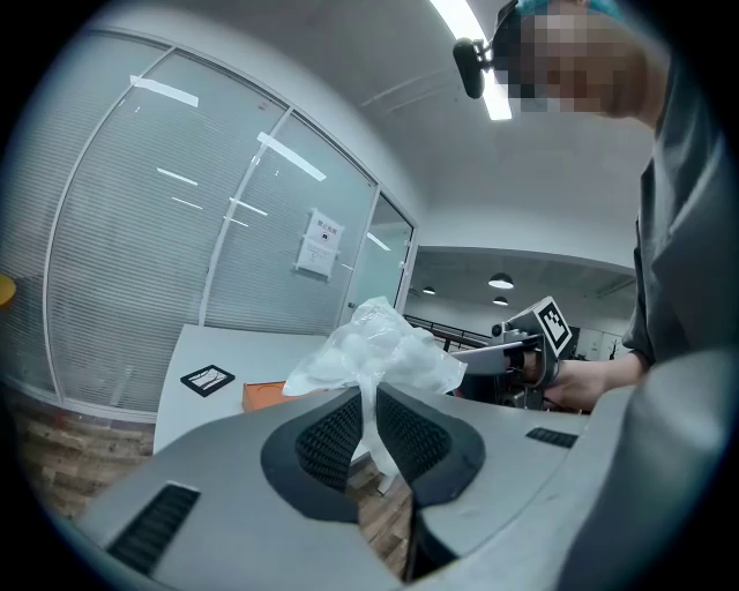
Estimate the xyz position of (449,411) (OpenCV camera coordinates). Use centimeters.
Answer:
(3.6, 5.1, 6.4)

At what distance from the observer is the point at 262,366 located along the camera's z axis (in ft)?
2.166

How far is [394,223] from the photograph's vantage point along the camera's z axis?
2.112 metres

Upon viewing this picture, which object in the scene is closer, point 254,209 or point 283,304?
point 254,209

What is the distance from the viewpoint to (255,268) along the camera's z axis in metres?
1.024

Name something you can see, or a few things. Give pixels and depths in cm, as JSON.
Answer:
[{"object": "wrapper", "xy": [372, 350], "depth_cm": 12.1}, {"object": "box", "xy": [262, 396], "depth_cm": 39.5}]

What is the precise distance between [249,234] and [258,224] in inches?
3.41

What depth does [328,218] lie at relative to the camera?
1344 millimetres

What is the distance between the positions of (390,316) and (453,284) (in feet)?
18.682

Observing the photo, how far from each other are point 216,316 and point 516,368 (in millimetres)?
1318

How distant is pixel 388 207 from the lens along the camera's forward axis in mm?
1968

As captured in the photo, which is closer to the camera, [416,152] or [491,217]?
[491,217]

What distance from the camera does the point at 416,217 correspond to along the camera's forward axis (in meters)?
2.327

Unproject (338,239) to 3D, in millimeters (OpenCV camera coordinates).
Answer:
(-249, -484, 1458)

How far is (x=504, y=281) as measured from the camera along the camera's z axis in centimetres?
293.4

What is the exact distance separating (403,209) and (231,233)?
191.2cm

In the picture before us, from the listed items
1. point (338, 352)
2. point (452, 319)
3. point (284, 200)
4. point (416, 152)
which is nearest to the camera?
point (338, 352)

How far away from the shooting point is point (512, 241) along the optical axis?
1.676m
